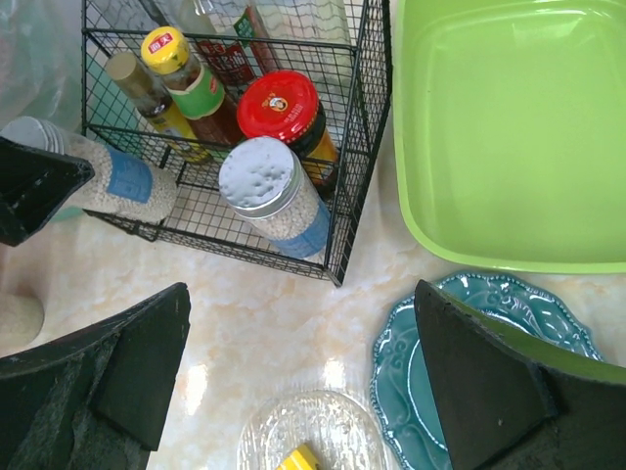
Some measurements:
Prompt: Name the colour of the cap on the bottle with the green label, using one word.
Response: Yellow

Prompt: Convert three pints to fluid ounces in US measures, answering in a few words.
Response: 48 US fluid ounces

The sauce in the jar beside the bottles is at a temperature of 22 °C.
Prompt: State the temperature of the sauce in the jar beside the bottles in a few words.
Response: 22 °C

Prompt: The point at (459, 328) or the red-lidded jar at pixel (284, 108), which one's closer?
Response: the point at (459, 328)

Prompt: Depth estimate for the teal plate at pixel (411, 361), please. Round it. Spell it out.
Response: thirty-seven centimetres

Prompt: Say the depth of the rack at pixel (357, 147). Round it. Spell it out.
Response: forty-one centimetres

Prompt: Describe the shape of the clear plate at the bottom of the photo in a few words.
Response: Round, like a disc

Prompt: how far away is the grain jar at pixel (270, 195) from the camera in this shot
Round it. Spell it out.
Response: twenty-five centimetres

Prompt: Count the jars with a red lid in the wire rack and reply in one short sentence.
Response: There is one jar with a red lid.

